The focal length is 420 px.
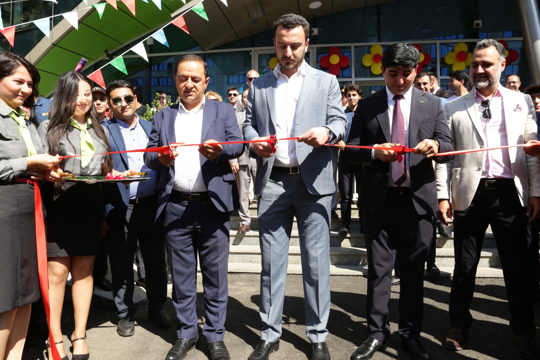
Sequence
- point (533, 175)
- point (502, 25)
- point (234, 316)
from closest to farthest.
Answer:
point (533, 175) < point (234, 316) < point (502, 25)

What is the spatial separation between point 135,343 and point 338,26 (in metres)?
11.3

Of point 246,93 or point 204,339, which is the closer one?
point 204,339

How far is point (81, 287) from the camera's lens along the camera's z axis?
3.21m

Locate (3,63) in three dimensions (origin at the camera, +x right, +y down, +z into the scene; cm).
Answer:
(-172, -75, 271)

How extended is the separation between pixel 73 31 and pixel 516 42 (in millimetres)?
12221

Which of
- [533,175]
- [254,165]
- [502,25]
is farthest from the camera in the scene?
[502,25]

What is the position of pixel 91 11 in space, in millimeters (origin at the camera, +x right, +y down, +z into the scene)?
(-4493, -4241, 10517)

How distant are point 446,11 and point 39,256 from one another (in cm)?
1271

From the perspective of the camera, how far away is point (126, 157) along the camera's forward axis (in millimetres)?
3785

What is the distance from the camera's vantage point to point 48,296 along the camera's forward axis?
9.28 feet

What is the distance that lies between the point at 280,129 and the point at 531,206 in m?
1.90

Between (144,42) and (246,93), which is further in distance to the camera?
(144,42)

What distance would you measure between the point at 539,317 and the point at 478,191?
161 centimetres

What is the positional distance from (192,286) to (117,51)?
11067 mm

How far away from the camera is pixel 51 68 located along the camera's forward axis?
12.0 metres

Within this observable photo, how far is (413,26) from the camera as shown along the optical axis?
12206 mm

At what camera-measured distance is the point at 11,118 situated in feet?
9.01

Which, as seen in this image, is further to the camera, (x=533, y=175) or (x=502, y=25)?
(x=502, y=25)

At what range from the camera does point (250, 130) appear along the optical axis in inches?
124

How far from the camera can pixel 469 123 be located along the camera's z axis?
127 inches

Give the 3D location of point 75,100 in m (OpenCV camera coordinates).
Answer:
(-1.46, -0.60, 3.14)

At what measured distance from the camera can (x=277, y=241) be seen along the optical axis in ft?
10.2
